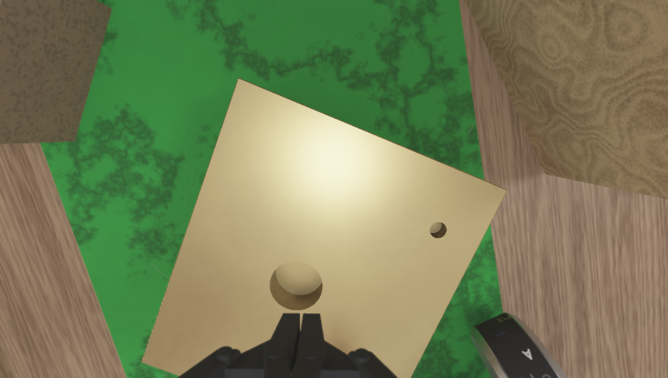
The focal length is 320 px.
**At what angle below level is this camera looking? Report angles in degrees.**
80 deg.

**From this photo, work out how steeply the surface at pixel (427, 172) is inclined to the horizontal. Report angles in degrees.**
0 deg.

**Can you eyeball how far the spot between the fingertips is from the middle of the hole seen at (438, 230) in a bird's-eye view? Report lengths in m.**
0.076 metres.

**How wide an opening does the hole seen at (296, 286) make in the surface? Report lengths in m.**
0.033 metres.

